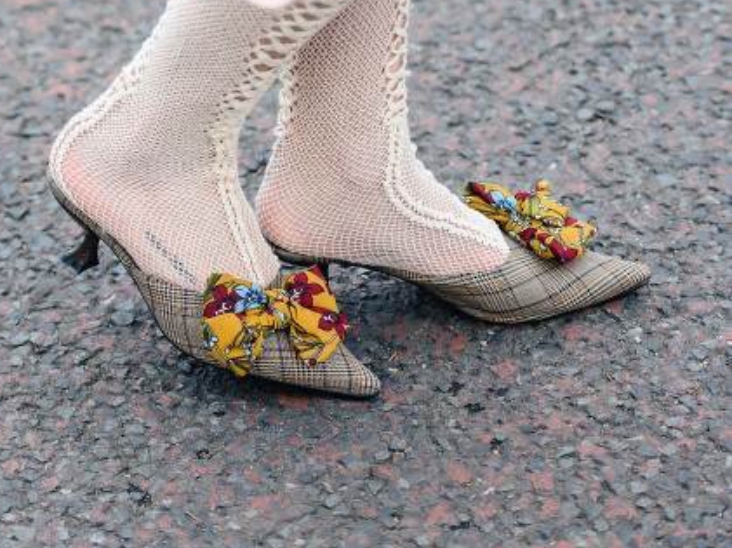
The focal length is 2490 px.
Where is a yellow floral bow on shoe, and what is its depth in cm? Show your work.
Pixel: (268, 314)
Endpoints: (200, 324), (341, 315)
Apparent size = √((341 - 200)² + (324 - 315)²) = 141 px
Real size ≈ 9.6 cm
Depth = focal length · real size / apparent size = 2490 · 9.6 / 141 = 169.5 cm
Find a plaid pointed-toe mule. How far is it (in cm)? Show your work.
Pixel: (527, 268)
Endpoints: (280, 258), (649, 272)
Apparent size = √((649 - 280)² + (272 - 258)²) = 369 px
Real size ≈ 26.3 cm
Depth = focal length · real size / apparent size = 2490 · 26.3 / 369 = 177.5 cm
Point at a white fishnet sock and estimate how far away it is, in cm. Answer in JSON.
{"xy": [200, 100], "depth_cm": 166.0}
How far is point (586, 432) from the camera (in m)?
1.679
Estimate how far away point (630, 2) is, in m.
2.155
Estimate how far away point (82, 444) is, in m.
1.685
